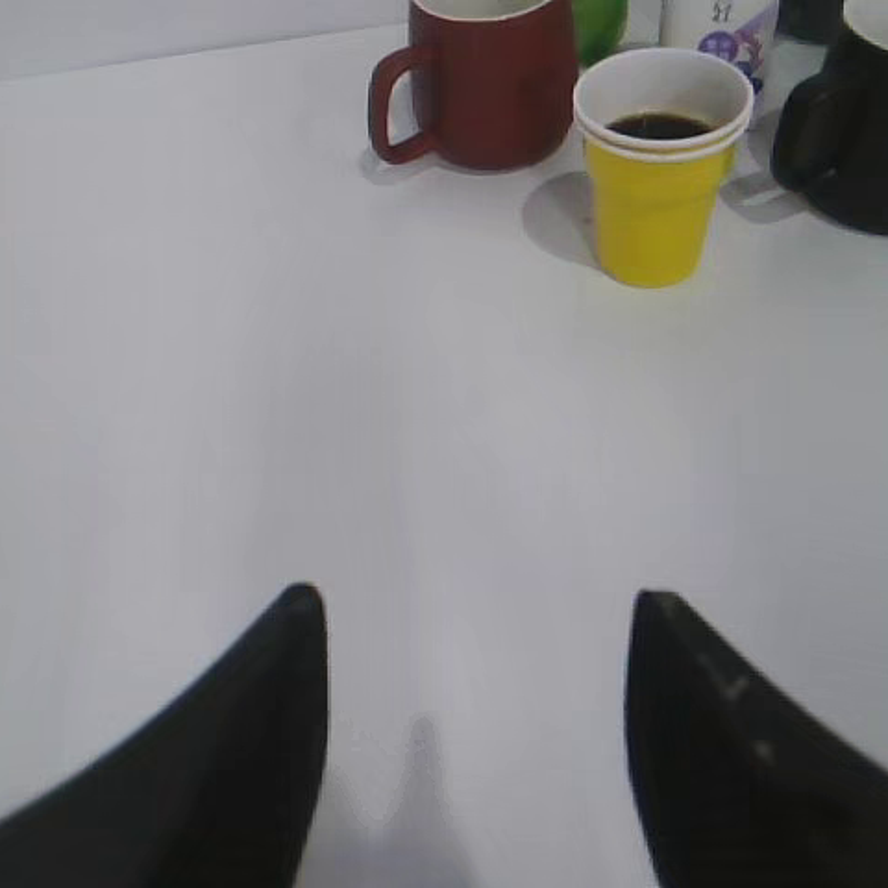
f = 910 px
Robot, is the yellow cup at pixel [657, 189] under 17 cm from your finger tips?
No.

How much more forward travel do the fingers need to be level with the bottle at pixel [726, 28]?
38.9 cm.

What vertical offset, in the gripper frame, lies between the bottle at pixel [726, 28] and the gripper's approach axis?
9.1 cm up.

Right or left: which way to slide the gripper toward the bottle at pixel [726, 28]?
Right.

